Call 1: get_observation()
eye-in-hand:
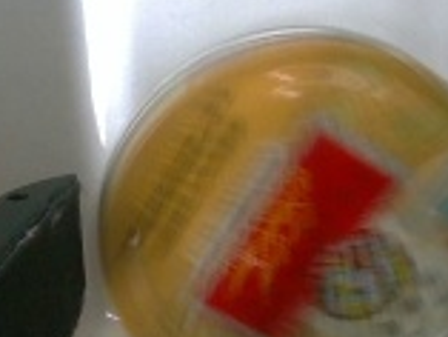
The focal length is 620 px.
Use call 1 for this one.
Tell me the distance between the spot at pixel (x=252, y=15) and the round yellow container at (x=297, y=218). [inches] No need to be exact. 2 in.
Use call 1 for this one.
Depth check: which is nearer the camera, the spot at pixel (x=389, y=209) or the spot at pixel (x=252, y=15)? The spot at pixel (x=389, y=209).
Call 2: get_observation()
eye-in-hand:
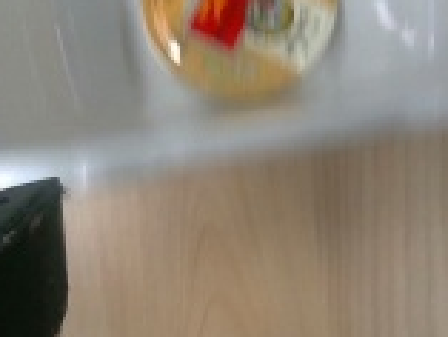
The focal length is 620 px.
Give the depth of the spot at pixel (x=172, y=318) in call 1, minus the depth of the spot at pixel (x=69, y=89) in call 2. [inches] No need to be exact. -6 in.
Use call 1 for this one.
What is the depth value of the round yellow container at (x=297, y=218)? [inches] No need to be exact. 3 in.
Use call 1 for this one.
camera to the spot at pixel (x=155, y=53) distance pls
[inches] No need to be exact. 5 in.
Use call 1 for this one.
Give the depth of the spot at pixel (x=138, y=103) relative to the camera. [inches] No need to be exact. 5 in.
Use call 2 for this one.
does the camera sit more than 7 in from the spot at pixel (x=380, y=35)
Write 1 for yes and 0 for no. 1
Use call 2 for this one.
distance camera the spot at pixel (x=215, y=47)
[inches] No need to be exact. 9 in.
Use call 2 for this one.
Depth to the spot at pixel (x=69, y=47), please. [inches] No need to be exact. 10 in.
